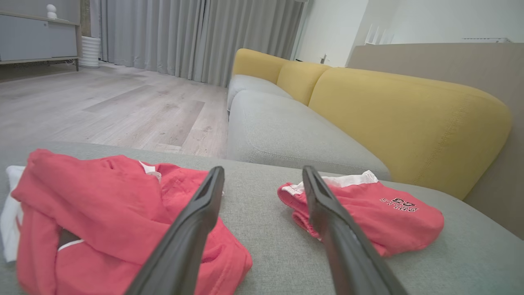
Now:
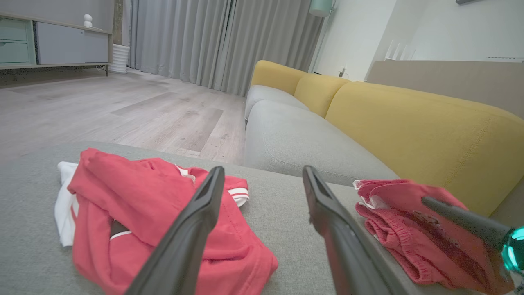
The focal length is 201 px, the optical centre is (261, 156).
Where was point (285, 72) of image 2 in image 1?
[266, 60]
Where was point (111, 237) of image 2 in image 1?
[59, 248]
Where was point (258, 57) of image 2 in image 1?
[238, 45]
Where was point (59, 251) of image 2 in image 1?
[4, 267]
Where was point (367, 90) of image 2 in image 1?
[349, 75]
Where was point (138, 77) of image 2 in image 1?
[112, 70]
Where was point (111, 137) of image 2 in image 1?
[83, 136]
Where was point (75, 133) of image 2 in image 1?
[44, 134]
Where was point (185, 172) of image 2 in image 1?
[151, 169]
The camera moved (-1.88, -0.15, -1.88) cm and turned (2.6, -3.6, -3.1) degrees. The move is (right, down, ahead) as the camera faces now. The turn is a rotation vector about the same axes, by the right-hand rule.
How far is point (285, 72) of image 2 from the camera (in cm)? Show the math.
In image 1: (266, 60)
Lens distortion: small
Without the rotation = (266, 60) rotated by (-2.6, 3.6, 3.1) degrees = (283, 71)
Disparity in x = 283 - 285 = -2 px, too small to triangulate
Depth by eye: about 260.1 cm
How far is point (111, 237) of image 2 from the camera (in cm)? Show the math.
In image 1: (59, 248)
Lens distortion: too large to triangulate
Depth by eye: about 16.7 cm
